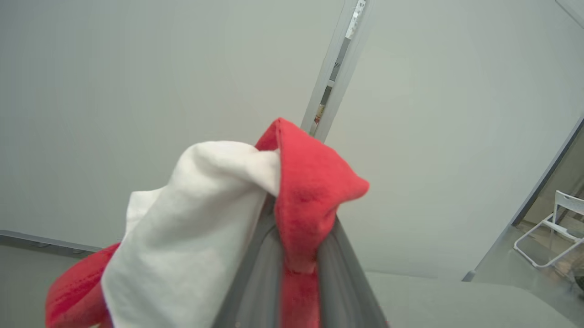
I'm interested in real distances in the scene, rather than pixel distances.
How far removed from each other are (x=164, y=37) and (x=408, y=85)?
0.635m

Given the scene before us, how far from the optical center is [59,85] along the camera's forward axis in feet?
1.624

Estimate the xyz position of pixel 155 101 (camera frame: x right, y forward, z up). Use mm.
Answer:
(-334, 547, 152)

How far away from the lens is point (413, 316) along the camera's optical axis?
16.65 inches

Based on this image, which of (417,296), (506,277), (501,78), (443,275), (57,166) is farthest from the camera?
(506,277)

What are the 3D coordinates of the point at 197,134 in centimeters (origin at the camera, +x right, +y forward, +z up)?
(-25.0, 59.4, 7.6)

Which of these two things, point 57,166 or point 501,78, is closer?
point 57,166

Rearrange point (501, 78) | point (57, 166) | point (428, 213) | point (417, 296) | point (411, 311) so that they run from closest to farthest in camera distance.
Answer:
point (411, 311)
point (417, 296)
point (57, 166)
point (501, 78)
point (428, 213)

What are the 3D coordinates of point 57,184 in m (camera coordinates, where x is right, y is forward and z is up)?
(-0.630, 0.578, -0.058)

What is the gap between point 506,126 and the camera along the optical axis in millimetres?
727

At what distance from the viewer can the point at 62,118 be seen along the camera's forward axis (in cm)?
52.3

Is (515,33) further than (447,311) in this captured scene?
Yes

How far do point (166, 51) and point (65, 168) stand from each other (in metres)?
0.413

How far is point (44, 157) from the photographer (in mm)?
547

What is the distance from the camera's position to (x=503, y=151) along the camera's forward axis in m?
0.762

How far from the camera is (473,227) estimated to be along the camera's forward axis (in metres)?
0.879

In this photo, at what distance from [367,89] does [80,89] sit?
0.714 metres

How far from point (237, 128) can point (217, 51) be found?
19.1 centimetres

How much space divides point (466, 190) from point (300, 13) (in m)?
0.812

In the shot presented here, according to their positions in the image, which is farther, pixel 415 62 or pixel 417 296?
pixel 415 62

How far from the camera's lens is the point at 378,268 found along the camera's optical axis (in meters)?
0.871

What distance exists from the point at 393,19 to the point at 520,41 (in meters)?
0.421

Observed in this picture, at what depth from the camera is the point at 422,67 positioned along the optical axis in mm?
614
